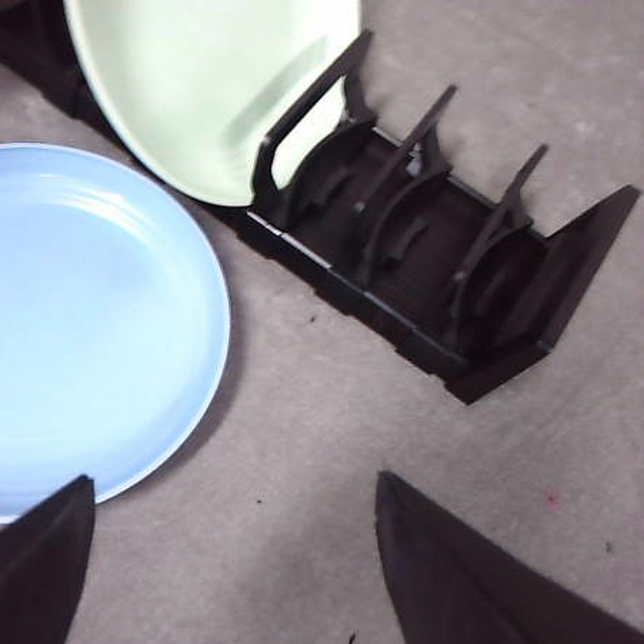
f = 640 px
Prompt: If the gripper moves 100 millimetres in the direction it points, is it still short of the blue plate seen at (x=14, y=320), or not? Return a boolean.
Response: true

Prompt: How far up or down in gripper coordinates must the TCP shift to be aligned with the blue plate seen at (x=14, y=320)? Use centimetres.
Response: down by 3.9 centimetres

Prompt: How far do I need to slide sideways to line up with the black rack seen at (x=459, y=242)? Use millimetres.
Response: right by 135 millimetres

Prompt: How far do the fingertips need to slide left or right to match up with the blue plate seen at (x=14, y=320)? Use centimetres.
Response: left by 11.3 centimetres

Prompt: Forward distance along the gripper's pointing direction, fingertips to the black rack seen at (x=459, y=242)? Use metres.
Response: 0.279 metres

